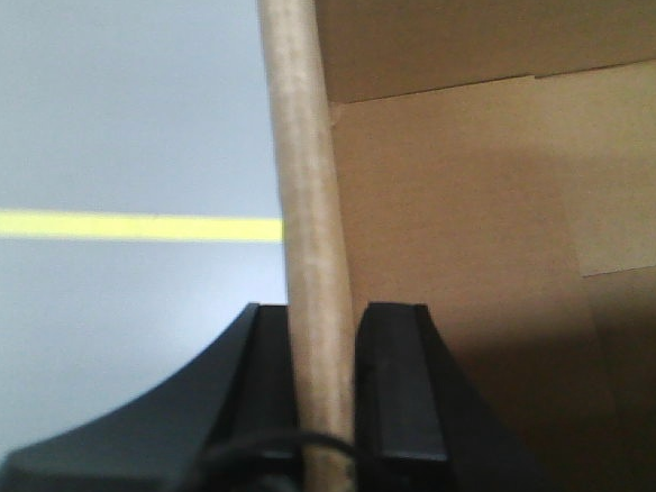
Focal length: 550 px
What's the camera's distance to the box at (x=462, y=202)? (in centimeters) Answer: 30.9 centimeters
Tell me the distance from the viewpoint to the spot at (x=193, y=437). (in centimeters) Answer: 6.6 centimeters
How far is the spot at (x=153, y=429) located from the box at (x=462, y=202)? (in centimeters) Answer: 26.4 centimeters
distance from camera to the spot at (x=308, y=430)? (in centimeters) Answer: 8.2 centimeters
From this vantage point, how far off is the spot at (x=510, y=346)? (in centimeters) Answer: 30.2 centimeters
How far back from the lens is the spot at (x=153, y=429)? (in centimeters) Answer: 6.7 centimeters
what is distance of the spot at (x=422, y=245) to the camera
(in centimeters) Answer: 30.9 centimeters
Is the spot at (x=222, y=440) nearer than 3 centimeters to the camera or not? Reply YES or NO. Answer: NO
